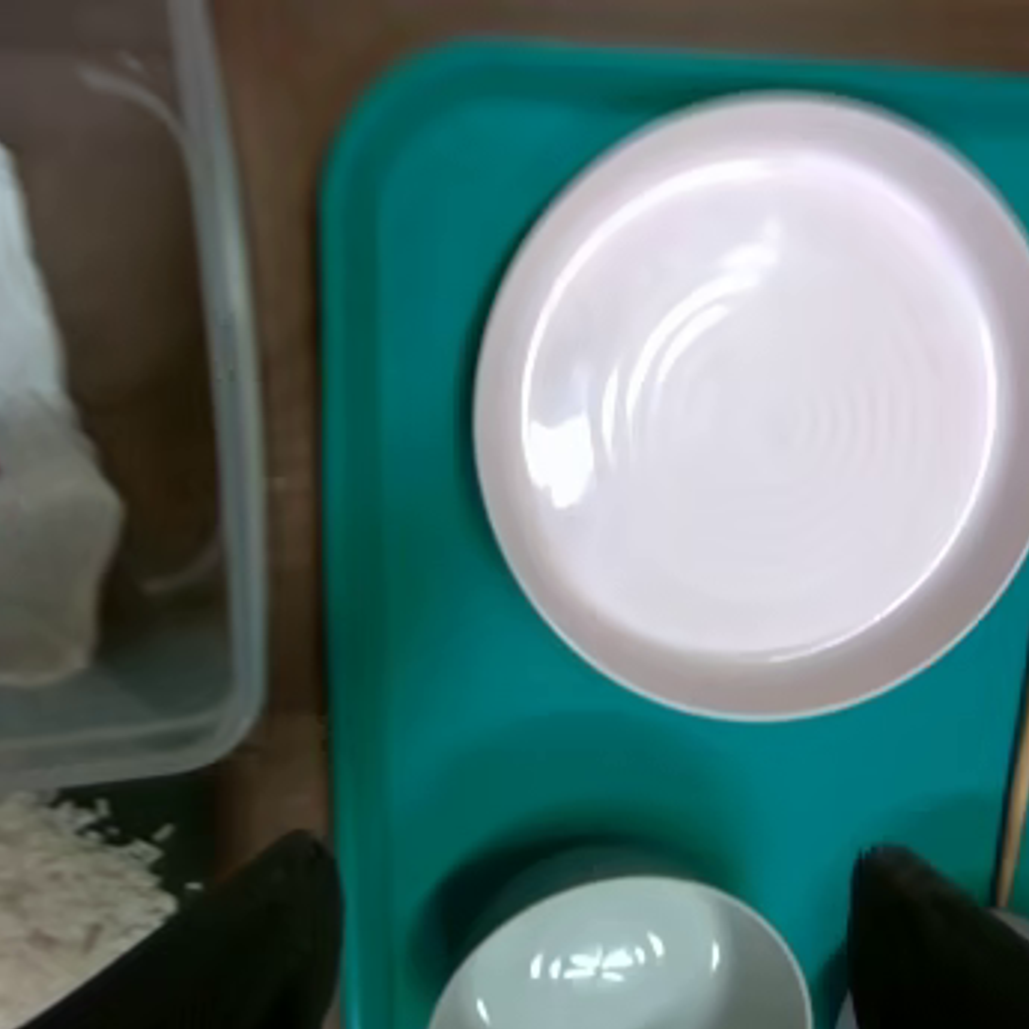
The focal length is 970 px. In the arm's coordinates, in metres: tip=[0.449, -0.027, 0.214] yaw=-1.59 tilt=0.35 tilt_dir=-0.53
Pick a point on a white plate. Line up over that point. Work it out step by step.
White plate: pixel (771, 368)
Going straight down, the gripper lands at: (478, 541)
Error right in the picture ≈ 0.093 m
Error up in the picture ≈ 0.055 m
Picture right, in the arm's axes = (cos(yaw), sin(yaw)) = (cos(-1.59), sin(-1.59)) = (-0.019, -1.000)
Picture up, in the arm's axes = (-sin(yaw), cos(yaw)) = (1.000, -0.019)
Move = error right × picture right + error up × picture up = 0.093 × (-0.019, -1.000) + 0.055 × (1.000, -0.019) = (0.053, -0.094) m
Target = tip + move = (0.449, -0.027) + (0.053, -0.094) = (0.502, -0.121) m
Distance to move = √(0.053² + (-0.094)²) = 0.108 m
Lined up to begin with (within 0.02 m)? 0.108 ≥ 0.02, so no
